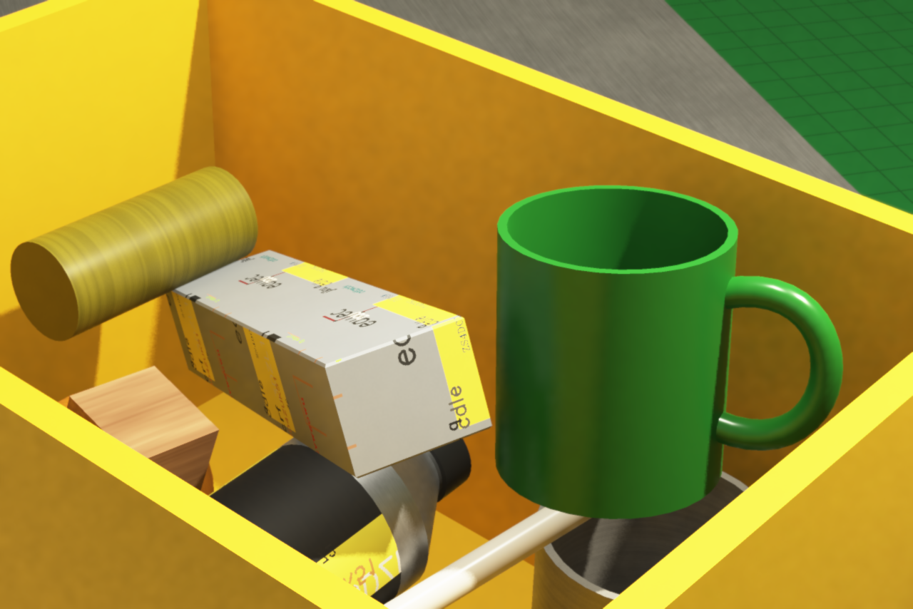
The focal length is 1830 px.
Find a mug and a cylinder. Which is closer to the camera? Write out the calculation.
Mug: pixel (632, 351), depth ≈ 55.2 cm
Cylinder: pixel (133, 252), depth ≈ 67.3 cm
Comparison: 55.2 < 67.3
Closer: mug
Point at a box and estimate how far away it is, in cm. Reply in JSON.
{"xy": [332, 359], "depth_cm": 53.8}
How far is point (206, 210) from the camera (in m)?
0.699
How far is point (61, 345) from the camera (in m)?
0.773
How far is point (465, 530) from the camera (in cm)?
78.7
